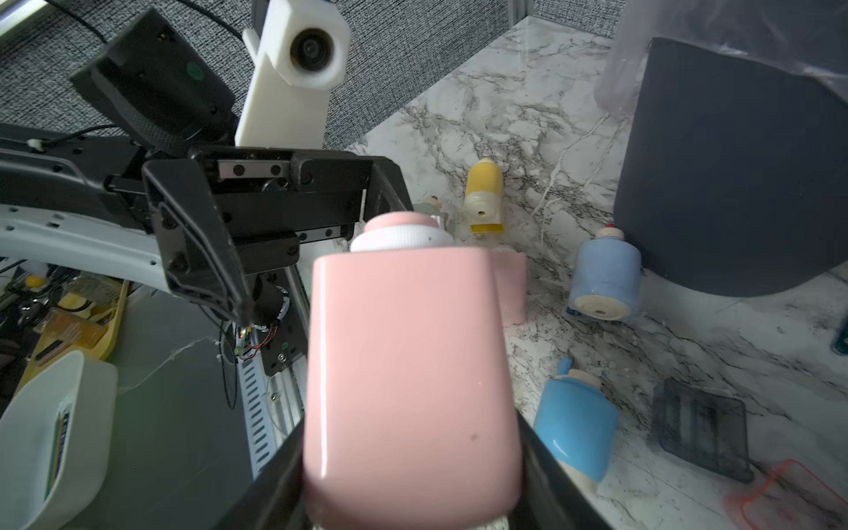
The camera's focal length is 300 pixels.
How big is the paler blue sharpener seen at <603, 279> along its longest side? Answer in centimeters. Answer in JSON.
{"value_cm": 9.4}
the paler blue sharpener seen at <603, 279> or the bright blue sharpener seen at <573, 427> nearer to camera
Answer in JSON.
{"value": "bright blue sharpener"}
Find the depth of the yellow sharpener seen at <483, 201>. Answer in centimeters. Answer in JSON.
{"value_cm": 37.2}
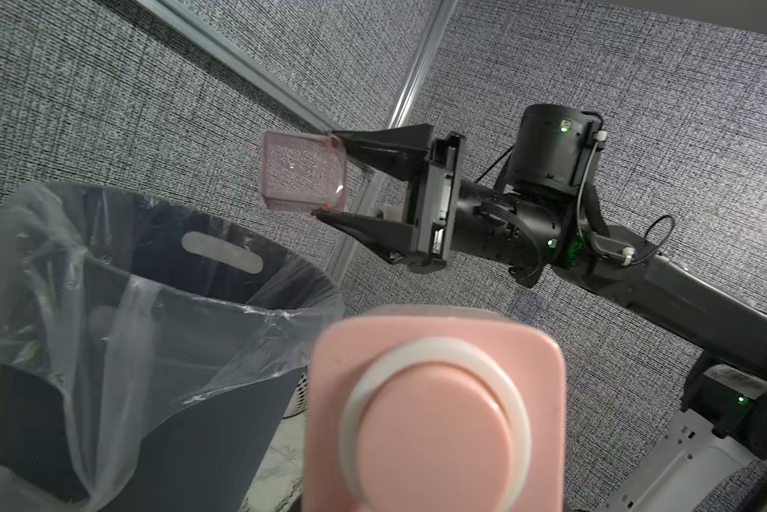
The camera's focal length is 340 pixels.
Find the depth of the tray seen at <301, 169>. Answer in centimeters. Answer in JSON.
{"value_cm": 23.2}
